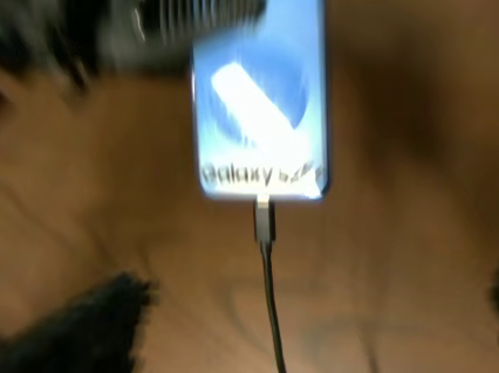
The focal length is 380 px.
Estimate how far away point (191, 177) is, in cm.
42.4
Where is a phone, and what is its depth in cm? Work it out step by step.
Location: (258, 64)
Edges: (192, 77), (324, 74)
Span in the image = √((324 − 192)² + (77 − 74)²) = 132 px
Real span ≈ 7.1 cm
Depth = focal length × real span / span in the image = 380 × 7.1 / 132 = 20.4 cm
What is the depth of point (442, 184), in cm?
34.5
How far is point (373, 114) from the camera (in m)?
0.394
